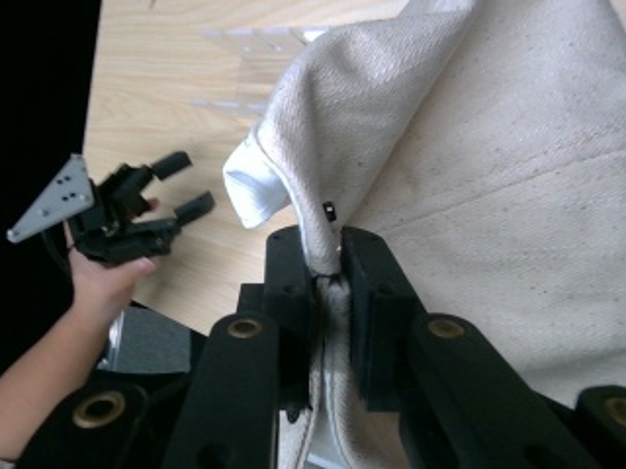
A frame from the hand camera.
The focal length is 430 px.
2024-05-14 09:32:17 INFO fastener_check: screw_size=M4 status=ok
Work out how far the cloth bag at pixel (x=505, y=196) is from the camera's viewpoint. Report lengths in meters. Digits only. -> 0.178
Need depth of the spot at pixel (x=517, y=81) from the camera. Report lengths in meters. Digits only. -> 0.173
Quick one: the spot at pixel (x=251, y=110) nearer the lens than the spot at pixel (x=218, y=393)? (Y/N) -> N.
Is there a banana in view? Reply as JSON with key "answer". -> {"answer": "no"}
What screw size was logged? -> M4
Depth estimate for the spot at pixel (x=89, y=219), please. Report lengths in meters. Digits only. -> 0.374
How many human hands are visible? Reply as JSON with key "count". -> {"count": 1}
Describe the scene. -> A black gripper pinches the edge of a cream-colored fabric item over a light wood-grain table. On the left, a person's hand holds another black gripper with a silver metal plate. A clear plastic object lies on the table near the top.
